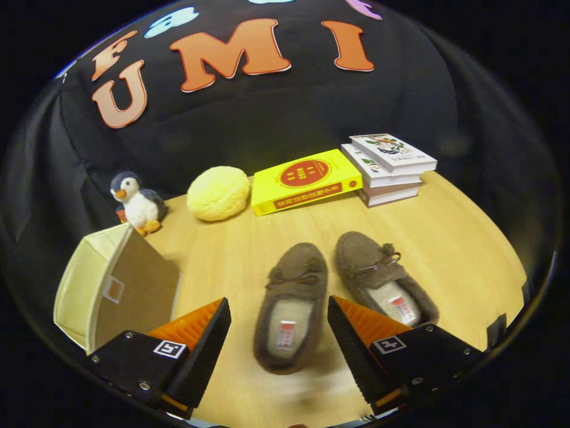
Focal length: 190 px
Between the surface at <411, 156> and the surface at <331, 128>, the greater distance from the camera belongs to the surface at <331, 128>.
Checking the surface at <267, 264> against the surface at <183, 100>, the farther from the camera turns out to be the surface at <183, 100>.
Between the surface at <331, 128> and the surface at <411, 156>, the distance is 12 inches.
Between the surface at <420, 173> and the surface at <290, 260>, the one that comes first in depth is the surface at <290, 260>.
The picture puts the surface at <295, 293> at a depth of 8 inches.
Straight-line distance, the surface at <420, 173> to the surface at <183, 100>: 30 inches.
